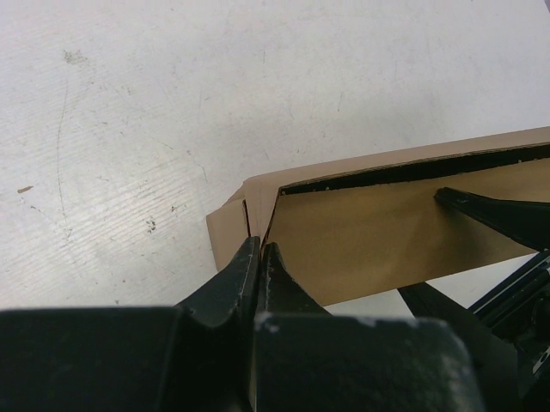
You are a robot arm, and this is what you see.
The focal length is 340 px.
1. Between the surface at (245, 47) and the surface at (193, 258), what's the distance in cm? Number only.
22.7
2. Tell me whether the surface at (165, 75) is closer to the camera than the surface at (350, 24).
Yes.
3. Estimate the distance that separates the surface at (350, 24) and the surface at (146, 192). In cm, please. Number only.
30.3
